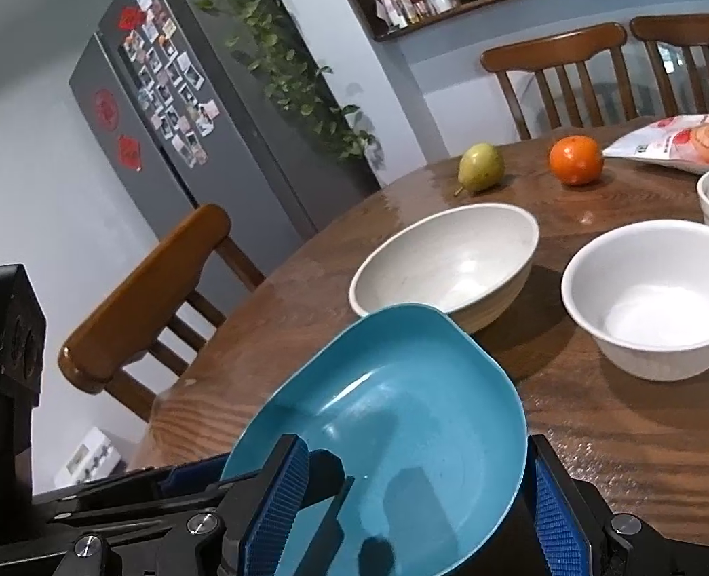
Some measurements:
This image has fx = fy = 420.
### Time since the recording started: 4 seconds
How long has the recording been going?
The recording has been going for 4 seconds.

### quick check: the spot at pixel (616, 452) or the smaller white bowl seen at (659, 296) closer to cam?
spot at pixel (616, 452)

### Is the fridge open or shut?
The fridge is shut.

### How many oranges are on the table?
There is one orange on the table.

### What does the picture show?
A gripper is at a blue bowl over a wooden table with white bowls, fruit and a packet on it, with chairs and a grey fridge around.

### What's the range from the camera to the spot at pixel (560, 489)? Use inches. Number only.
3.2

